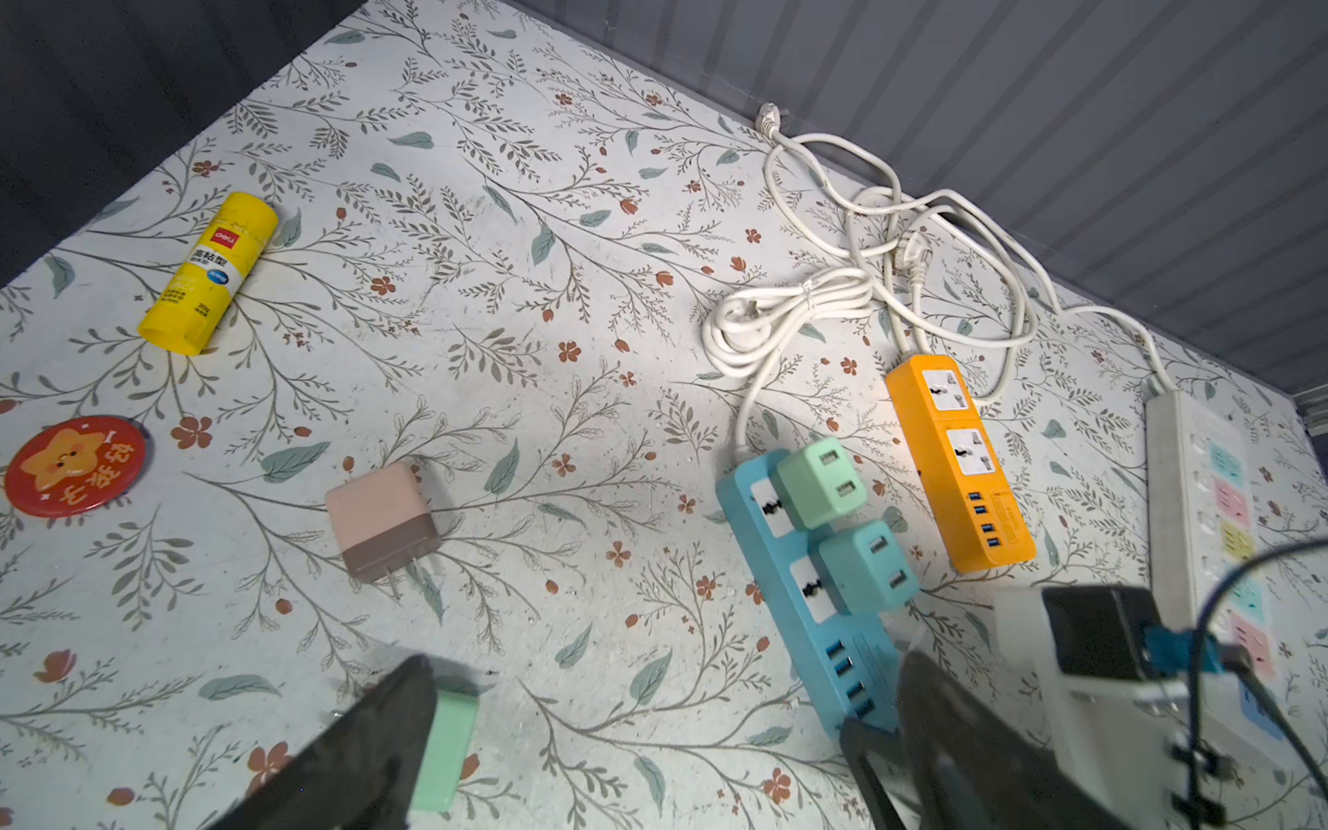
Prompt: narrower than 2 cm, the teal plug at pixel (818, 485)? Yes or no?
Response: No.

Prompt: The yellow glue stick length? Reply in plain English.
Response: Around 9.9 cm, longest side.

Prompt: Estimate the camera's range to the yellow glue stick. Reply in plain English.
Response: Estimated at 25.2 cm.

Prompt: depth from camera for the teal plug at pixel (818, 485)
Reply in plain English.
Response: Looks like 26.4 cm.

